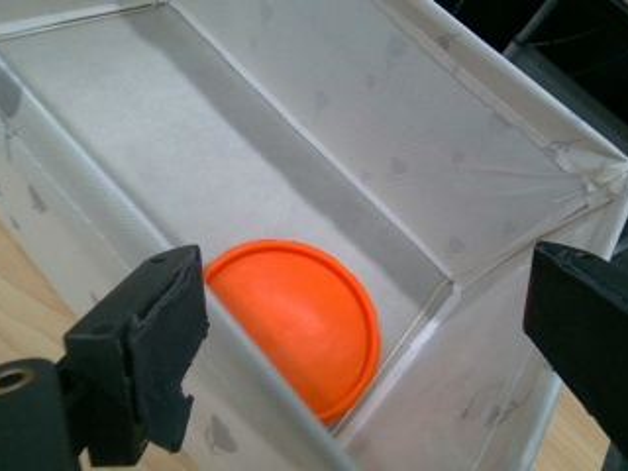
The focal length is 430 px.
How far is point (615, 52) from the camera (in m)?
1.38
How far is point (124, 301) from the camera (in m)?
0.07
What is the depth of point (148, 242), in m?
0.14
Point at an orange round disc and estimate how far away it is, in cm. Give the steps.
Location: (293, 295)
Opposite edges: (249, 244), (366, 383)
Size in pixels = √((366 - 249)² + (383 - 244)²) = 182 px
True size ≈ 13.8 cm
Depth = focal length · true size / size in pixels = 430 · 13.8 / 182 = 32.6 cm
